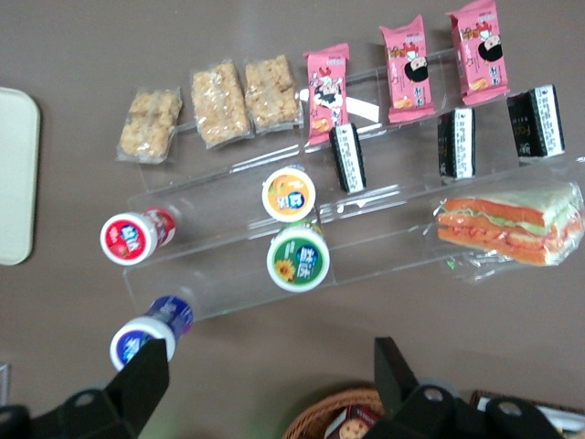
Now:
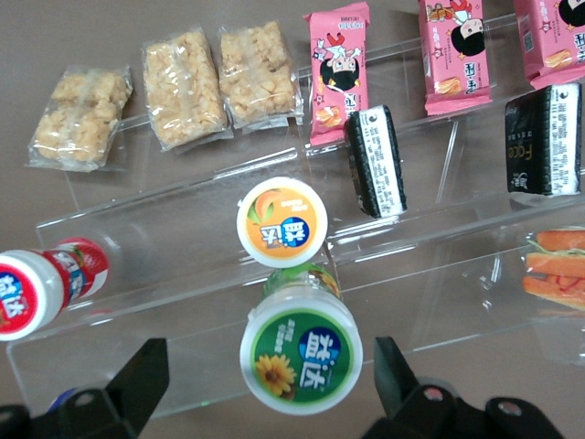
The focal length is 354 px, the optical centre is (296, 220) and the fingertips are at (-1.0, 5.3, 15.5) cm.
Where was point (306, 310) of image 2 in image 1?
[300, 237]
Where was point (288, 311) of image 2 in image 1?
[291, 237]
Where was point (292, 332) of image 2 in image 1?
[293, 247]
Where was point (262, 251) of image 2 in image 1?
[277, 211]
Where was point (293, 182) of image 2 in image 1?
[295, 171]
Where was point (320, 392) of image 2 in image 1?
[307, 279]
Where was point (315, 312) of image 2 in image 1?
[305, 238]
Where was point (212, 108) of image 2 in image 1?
[241, 119]
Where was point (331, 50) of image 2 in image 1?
[322, 79]
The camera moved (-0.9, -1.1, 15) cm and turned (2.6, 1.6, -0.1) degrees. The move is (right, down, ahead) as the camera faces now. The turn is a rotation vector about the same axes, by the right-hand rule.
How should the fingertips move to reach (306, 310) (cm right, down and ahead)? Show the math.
Same point in image 1: (300, 237)
Lens distortion: small
Without the rotation = (300, 237) rotated by (-2.6, -1.6, 0.1) degrees = (290, 253)
Shift in y = 253 - 310 = -57 px
Pixels from centre = 253 - 220 = 33 px
Depth = (focal length * move down - pixels from centre * move ahead) / shift = (354 * (-1.1) - 33 * 15) / (-57) = (-389.4 - 495) / (-57) = -884.4 / (-57) = 15.5 cm
Right of the camera = (x - centre x) * depth / focal length = (306 - 296) * 15.5 / 354 = 0.4 cm
Down from the camera = (y - centre y) * depth / focal length = (310 - 220) * 15.5 / 354 = 3.9 cm
From the fingertips = (right, down, depth) - fingertips = (0.4, 3.9, 15.5) - (-1.0, 5.3, 15.5) = (1.4, -1.4, 0.0) cm
Between the fingers? maybe
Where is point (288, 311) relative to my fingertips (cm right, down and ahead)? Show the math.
Same point in image 1: (291, 237)
Lens distortion: small
Without the rotation = (291, 237) rotated by (-2.6, -1.6, 0.1) degrees = (281, 253)
Shift in y = 253 - 311 = -58 px
Pixels from centre = 253 - 220 = 33 px
Depth = (focal length * move down - pixels from centre * move ahead) / shift = (354 * (-1.1) - 33 * 15) / (-58) = (-389.4 - 495) / (-58) = -884.4 / (-58) = 15.2 cm
Right of the camera = (x - centre x) * depth / focal length = (288 - 296) * 15.2 / 354 = -0.3 cm
Down from the camera = (y - centre y) * depth / focal length = (311 - 220) * 15.2 / 354 = 3.9 cm
From the fingertips = (right, down, depth) - fingertips = (-0.3, 3.9, 15.2) - (-1.0, 5.3, 15.5) = (0.7, -1.4, -0.3) cm
Between the fingers? maybe
